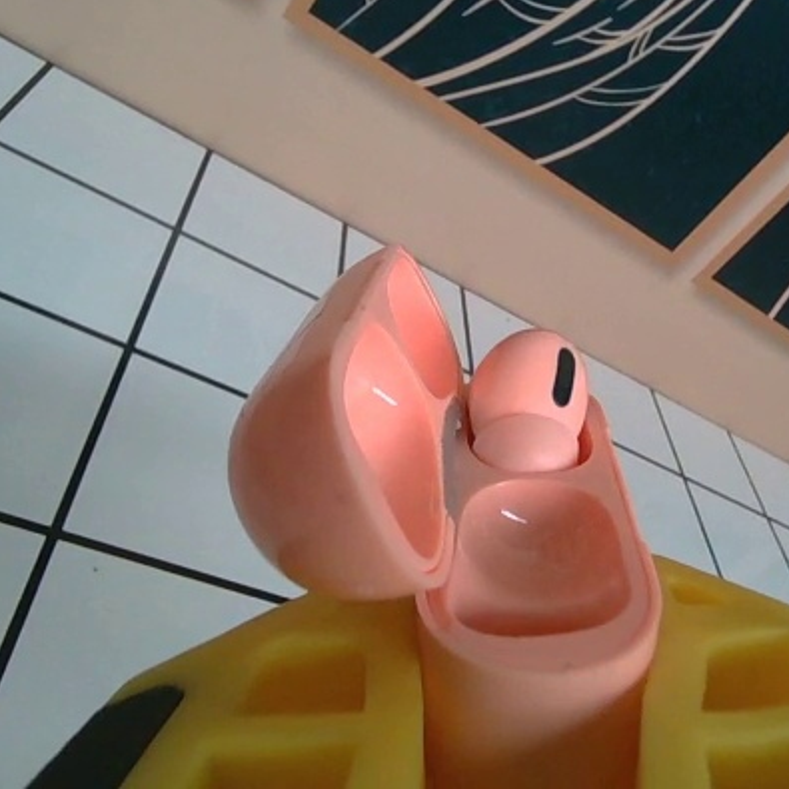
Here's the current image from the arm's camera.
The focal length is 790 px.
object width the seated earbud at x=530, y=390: 0.015 metres.
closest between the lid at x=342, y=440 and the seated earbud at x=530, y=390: The lid.
